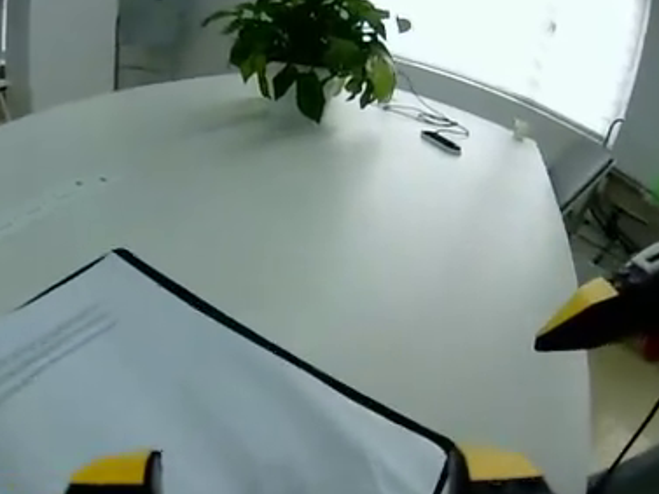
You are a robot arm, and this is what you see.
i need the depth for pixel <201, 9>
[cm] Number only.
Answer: 233.8
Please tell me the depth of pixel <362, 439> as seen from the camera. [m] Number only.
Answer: 0.181
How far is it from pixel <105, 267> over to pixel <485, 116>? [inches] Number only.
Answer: 88.8
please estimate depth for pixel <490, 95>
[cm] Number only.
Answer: 195.9
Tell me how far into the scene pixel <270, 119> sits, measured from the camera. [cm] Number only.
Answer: 74.5
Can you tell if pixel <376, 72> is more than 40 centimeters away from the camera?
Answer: yes
